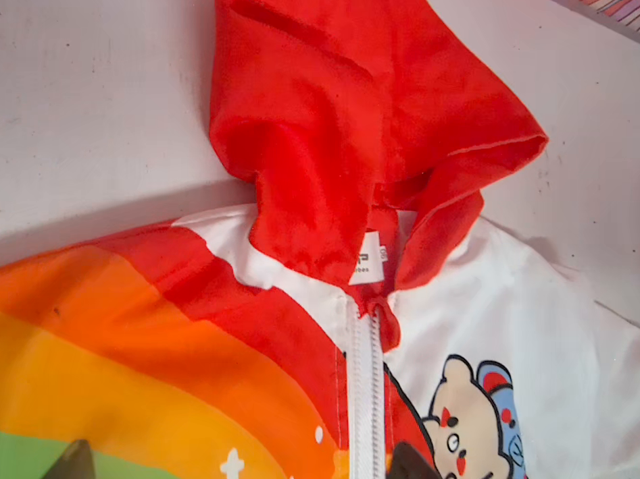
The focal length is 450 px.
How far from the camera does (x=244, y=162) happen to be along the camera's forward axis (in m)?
0.25

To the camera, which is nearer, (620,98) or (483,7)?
(483,7)

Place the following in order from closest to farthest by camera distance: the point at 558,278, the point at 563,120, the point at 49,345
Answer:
the point at 49,345
the point at 558,278
the point at 563,120

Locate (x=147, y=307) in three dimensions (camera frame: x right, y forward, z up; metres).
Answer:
(-0.083, 0.207, -0.030)

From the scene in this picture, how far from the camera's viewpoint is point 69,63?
199 mm

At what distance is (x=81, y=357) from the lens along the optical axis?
187 mm

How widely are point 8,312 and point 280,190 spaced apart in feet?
0.47

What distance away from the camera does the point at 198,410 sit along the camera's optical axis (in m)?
0.22

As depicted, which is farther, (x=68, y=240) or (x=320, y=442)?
(x=320, y=442)

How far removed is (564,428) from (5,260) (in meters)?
0.41

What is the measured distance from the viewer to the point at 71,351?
18.4cm

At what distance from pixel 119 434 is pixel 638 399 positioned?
0.50 meters

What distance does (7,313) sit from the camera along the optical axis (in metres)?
0.17

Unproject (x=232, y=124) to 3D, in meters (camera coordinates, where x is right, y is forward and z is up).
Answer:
(-0.048, 0.237, 0.058)

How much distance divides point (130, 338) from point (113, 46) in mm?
139

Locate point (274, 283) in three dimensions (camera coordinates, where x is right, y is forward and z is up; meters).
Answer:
(-0.028, 0.256, -0.023)

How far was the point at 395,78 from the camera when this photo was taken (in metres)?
0.34

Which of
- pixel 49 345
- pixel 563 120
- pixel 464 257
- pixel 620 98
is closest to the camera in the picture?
pixel 49 345

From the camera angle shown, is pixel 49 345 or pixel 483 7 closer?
pixel 49 345

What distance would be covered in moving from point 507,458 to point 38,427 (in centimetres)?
31.7

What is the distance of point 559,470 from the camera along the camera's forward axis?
0.40 metres

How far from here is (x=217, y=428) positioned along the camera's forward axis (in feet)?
0.74

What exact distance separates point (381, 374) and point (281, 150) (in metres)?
0.15
